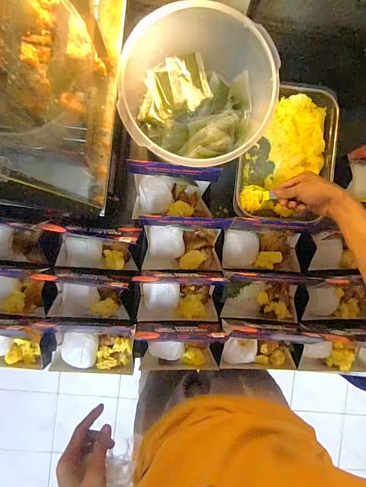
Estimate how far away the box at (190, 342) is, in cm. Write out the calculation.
Opposite edges: (135, 337), (227, 337)
Physical size ≈ 18.9 cm
Apparent size = 227 - 135 = 92 px
Focal length ≈ 290 px
Distance from the camera = focal length × physical size / apparent size = 290 × 18.9 / 92 = 59.6 cm
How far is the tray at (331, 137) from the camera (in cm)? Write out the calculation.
Opposite edges: (330, 89), (238, 216)
Physical size ≈ 35.8 cm
Apparent size = √((330 - 238)² + (216 - 89)²) = 157 px
Distance from the camera = focal length × physical size / apparent size = 290 × 35.8 / 157 = 66.1 cm
